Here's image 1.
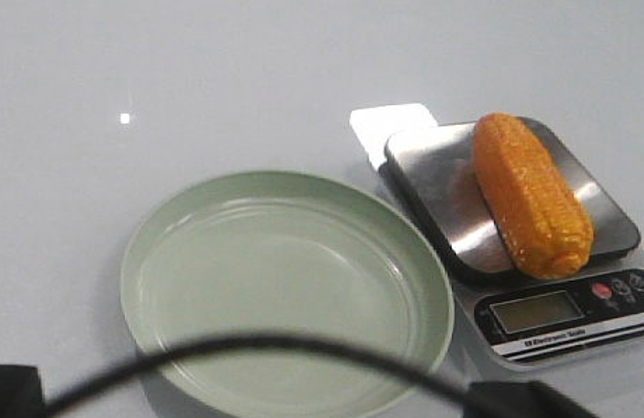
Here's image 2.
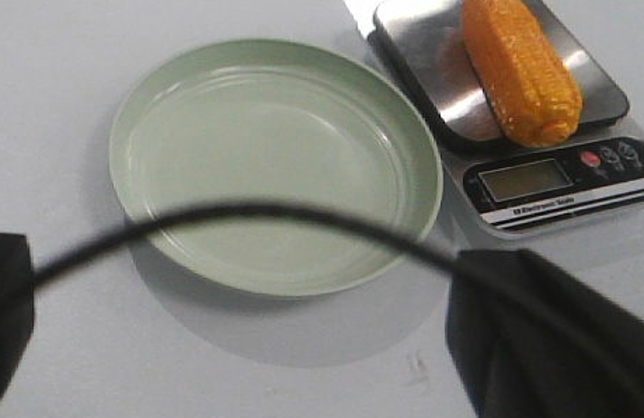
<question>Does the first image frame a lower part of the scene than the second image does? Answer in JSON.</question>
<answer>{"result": "no"}</answer>
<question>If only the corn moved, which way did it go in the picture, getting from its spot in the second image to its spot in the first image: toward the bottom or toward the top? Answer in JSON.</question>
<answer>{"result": "toward the bottom"}</answer>
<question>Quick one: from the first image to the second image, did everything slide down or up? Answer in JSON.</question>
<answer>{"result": "up"}</answer>
